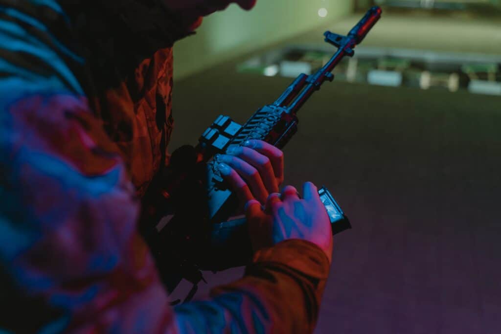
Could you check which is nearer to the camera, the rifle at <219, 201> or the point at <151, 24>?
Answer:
The point at <151, 24>.
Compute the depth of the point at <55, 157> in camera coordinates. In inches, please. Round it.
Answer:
26 in.
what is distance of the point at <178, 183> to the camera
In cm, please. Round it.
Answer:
108 cm.
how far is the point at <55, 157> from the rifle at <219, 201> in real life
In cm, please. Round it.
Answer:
44 cm.
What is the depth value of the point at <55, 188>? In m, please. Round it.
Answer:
0.65 m.
